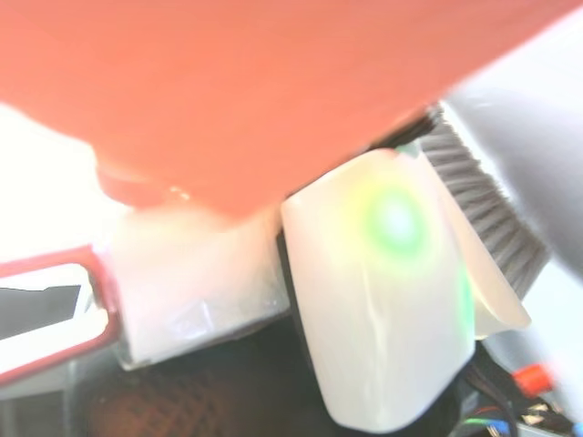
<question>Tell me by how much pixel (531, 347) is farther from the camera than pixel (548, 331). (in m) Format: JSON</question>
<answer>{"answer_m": 0.070}</answer>
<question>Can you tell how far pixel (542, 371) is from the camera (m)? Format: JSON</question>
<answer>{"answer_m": 0.316}</answer>
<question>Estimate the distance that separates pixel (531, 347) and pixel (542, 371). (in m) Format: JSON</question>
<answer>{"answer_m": 0.028}</answer>
